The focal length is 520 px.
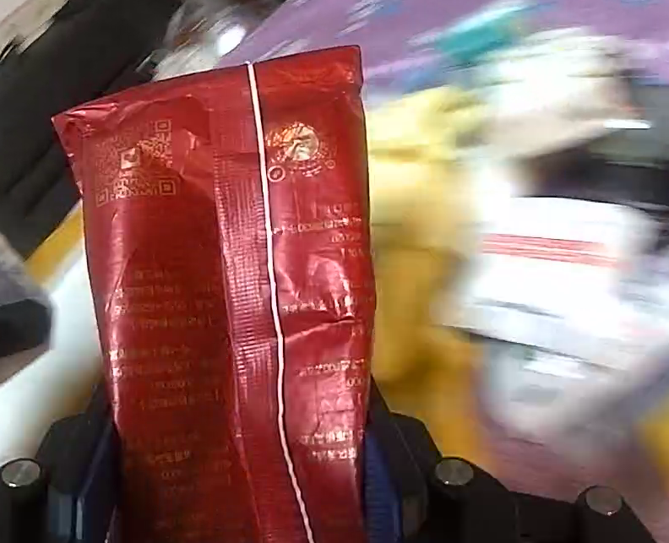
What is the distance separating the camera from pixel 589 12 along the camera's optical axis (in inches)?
12.89

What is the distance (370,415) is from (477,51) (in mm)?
212

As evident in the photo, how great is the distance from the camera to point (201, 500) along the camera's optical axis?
0.09 m

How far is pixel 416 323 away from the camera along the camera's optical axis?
20.4cm

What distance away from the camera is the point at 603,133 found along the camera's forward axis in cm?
18.8

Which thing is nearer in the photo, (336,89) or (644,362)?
(336,89)

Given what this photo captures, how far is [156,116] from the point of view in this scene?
0.10 metres

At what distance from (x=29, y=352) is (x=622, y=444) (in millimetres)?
227

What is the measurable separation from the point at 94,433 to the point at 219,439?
0.077 feet

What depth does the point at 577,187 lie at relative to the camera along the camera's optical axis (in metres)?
0.21

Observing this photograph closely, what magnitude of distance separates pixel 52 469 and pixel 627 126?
222mm

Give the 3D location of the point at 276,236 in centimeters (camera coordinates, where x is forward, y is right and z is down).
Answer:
(9.7, -1.1, -0.7)

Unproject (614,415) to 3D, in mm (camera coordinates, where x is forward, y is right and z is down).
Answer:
(170, 107, 54)

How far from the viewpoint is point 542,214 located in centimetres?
20.4

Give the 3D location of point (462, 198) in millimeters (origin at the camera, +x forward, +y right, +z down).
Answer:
(232, 59, -32)

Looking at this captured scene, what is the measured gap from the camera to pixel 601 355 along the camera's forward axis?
0.16m

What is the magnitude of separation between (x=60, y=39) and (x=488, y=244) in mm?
1396

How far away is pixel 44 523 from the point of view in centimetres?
6.5

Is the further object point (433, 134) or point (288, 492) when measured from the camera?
point (433, 134)

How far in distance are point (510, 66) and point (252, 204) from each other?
16.5 centimetres

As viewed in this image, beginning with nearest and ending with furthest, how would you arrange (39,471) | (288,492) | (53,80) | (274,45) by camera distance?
1. (39,471)
2. (288,492)
3. (274,45)
4. (53,80)

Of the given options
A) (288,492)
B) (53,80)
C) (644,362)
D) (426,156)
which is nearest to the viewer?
(288,492)

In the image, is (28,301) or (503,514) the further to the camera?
(28,301)
